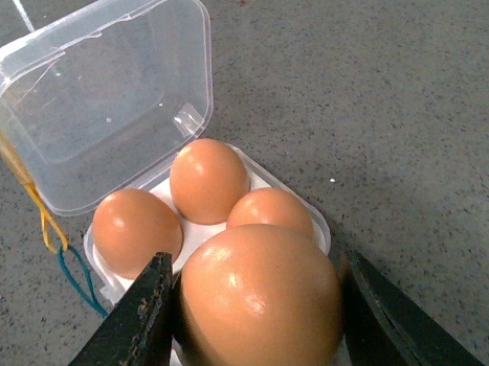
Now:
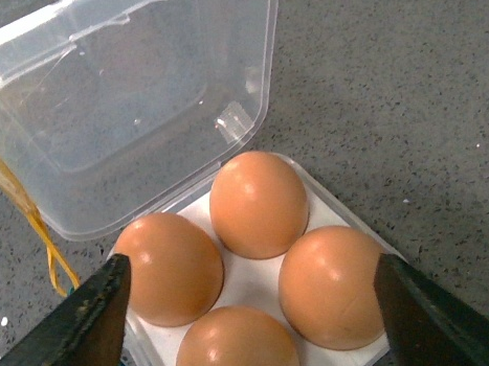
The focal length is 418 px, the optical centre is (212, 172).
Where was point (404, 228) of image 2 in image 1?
[330, 201]
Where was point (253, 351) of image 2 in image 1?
hidden
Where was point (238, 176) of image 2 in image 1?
[190, 157]
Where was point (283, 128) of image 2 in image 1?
[233, 128]
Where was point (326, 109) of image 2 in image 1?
[269, 112]
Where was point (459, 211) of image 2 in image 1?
[373, 185]
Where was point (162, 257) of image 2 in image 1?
[132, 221]
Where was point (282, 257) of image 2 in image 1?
[227, 220]
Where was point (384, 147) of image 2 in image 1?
[316, 140]
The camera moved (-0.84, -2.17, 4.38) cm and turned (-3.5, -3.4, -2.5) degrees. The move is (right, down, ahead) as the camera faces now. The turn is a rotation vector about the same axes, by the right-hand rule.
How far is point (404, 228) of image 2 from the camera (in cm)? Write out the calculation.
Same point in image 1: (330, 201)
Lens distortion: small
Corrected for the turn = (330, 201) rotated by (3.5, 3.4, 2.5) degrees = (356, 181)
Shift in x = 356 - 404 = -48 px
Pixels from centre = 356 - 212 = 144 px
Depth = (focal length · move right - pixels from centre · move ahead) / shift = (418 · (-0.84) - 144 · 4.38) / (-48) = (-351.12 - 630.72) / (-48) = -981.84 / (-48) = 20.5 cm
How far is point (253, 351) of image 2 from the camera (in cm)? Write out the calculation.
Same point in image 1: hidden, so can't triangulate
Depth by eye ≈ 12.9 cm
